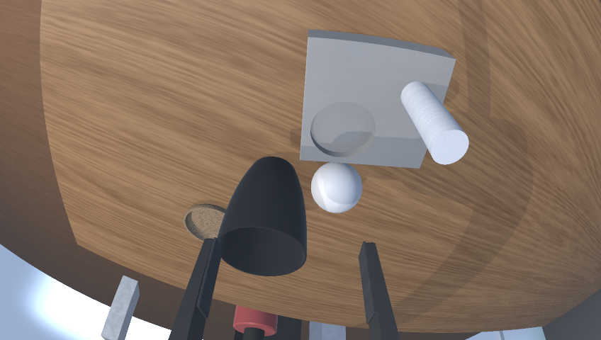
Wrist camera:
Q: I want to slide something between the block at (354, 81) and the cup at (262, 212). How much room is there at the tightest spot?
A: 17 millimeters
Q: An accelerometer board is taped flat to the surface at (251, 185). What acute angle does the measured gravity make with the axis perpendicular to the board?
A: 84 degrees
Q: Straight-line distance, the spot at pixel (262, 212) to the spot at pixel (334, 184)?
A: 62 millimeters
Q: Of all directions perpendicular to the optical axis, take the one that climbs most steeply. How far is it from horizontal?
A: 40 degrees
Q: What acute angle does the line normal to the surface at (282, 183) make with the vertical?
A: 83 degrees
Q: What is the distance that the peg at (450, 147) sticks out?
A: 59 millimeters
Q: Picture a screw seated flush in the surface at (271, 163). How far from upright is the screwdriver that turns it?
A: 76 degrees
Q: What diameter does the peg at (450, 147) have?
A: 21 millimeters
